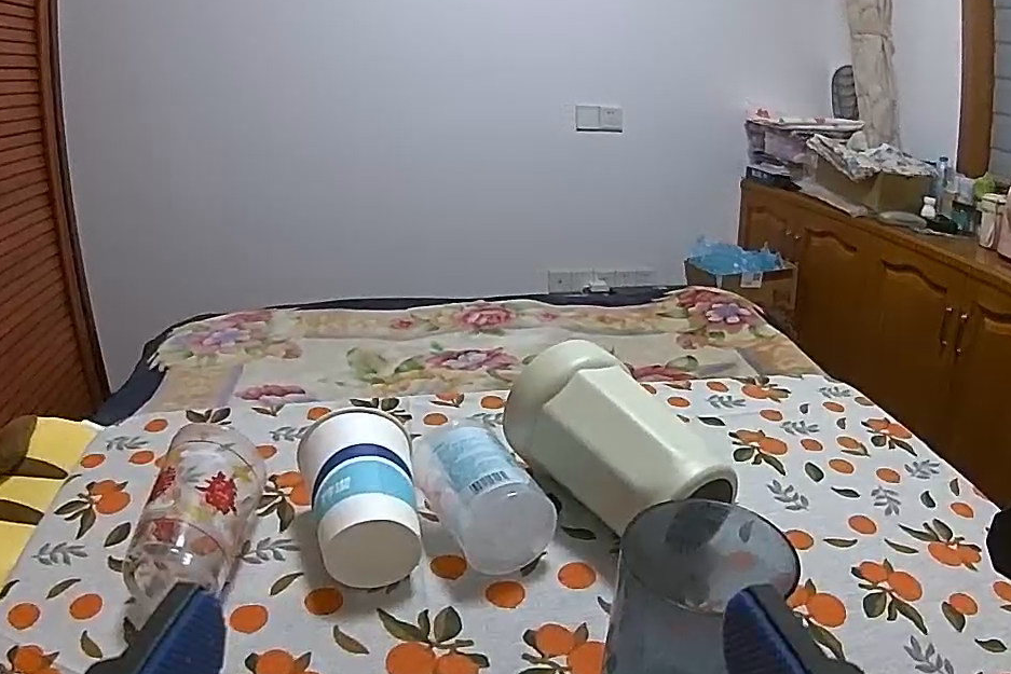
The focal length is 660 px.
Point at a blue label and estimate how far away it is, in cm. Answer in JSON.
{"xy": [482, 477], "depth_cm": 34.6}
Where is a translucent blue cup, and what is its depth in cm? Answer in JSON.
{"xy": [673, 642], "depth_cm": 20.8}
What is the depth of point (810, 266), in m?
1.926
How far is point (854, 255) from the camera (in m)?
1.704
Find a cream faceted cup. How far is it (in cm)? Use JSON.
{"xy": [617, 442], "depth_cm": 35.4}
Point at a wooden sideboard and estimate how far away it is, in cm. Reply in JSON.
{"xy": [968, 340], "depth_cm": 129.7}
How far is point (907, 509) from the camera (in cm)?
39.6
